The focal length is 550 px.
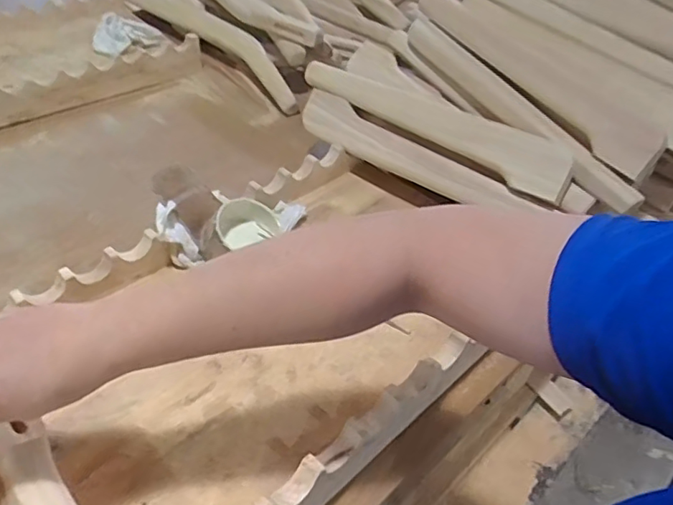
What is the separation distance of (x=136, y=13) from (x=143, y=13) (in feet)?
0.05

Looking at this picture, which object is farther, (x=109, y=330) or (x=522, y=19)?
(x=522, y=19)

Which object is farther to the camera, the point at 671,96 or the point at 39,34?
the point at 39,34

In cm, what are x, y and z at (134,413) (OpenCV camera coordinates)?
(-19.0, 15.1, 52.1)

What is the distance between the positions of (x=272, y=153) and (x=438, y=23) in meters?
0.32

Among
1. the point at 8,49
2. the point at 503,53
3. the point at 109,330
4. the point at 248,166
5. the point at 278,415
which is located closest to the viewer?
the point at 109,330

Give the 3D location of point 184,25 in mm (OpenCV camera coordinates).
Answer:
(-304, -455, 1112)

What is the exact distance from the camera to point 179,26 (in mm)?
1134

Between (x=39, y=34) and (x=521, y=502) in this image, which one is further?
(x=39, y=34)

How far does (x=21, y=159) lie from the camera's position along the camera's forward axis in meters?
0.85

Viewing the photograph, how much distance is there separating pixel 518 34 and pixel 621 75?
0.16 metres

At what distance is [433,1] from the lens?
31.76 inches

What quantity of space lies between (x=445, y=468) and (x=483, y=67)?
1.753ft

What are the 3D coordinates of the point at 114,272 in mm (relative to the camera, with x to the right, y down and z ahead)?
(-245, 22, 612)

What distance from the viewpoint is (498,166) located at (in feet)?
2.24

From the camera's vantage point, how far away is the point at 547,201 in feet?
2.13

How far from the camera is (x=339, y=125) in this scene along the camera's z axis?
80.2 centimetres

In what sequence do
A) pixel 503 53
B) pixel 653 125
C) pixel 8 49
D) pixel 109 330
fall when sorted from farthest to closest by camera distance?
1. pixel 8 49
2. pixel 503 53
3. pixel 653 125
4. pixel 109 330

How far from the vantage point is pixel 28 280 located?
663mm

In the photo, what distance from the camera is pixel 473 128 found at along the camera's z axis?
0.70 m

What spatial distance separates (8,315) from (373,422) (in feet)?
0.98

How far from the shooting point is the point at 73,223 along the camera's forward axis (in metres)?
0.76

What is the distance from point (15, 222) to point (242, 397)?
441 mm
